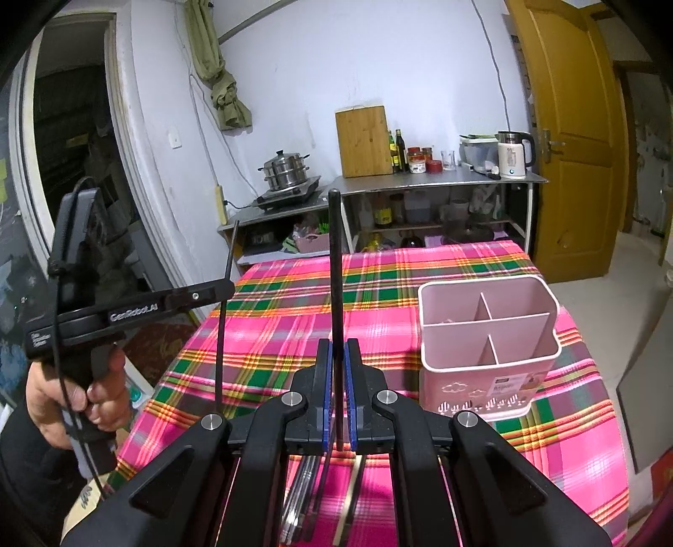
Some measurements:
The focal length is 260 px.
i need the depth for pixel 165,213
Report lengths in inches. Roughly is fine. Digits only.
43
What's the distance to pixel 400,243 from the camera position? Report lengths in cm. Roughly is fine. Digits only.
170
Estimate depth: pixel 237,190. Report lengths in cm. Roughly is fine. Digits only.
159
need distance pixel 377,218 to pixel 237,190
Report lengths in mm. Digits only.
951
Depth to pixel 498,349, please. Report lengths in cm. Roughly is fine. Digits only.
24
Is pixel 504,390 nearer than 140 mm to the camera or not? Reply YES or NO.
NO.
